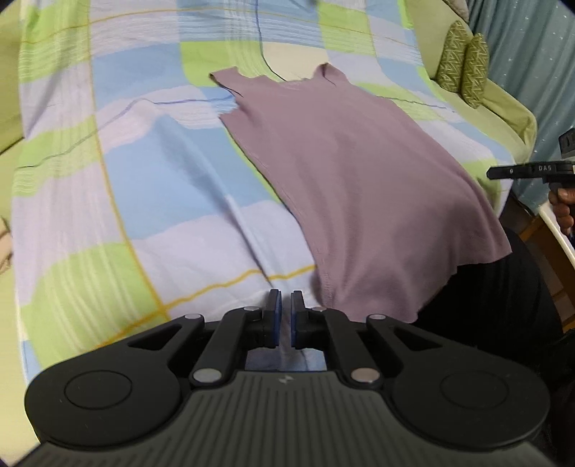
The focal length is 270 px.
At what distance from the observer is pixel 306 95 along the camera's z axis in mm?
392

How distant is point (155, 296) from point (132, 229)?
67mm

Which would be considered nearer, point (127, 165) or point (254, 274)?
point (254, 274)

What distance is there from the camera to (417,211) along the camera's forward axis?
0.819 feet

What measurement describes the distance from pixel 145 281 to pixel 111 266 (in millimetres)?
26

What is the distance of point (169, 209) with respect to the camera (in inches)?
7.99

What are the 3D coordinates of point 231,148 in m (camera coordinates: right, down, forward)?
(-0.060, -0.089, 0.278)

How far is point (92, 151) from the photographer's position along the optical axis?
0.793ft

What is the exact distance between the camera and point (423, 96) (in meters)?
0.566

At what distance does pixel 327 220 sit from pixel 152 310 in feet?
0.496

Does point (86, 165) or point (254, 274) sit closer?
point (254, 274)

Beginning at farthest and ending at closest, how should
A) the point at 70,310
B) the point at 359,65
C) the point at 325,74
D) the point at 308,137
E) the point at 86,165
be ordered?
the point at 359,65 → the point at 325,74 → the point at 308,137 → the point at 86,165 → the point at 70,310

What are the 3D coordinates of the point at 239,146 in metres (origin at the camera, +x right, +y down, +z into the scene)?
(-0.053, -0.094, 0.285)

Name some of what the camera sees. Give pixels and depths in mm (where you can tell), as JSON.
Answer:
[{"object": "checked sheet", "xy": [143, 172], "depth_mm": 227}, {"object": "teal curtain", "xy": [528, 72]}]

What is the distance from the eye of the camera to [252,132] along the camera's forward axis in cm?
29.9

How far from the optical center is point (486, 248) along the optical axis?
246 mm

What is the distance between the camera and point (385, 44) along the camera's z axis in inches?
23.42

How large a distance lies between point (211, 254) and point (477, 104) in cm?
131.1
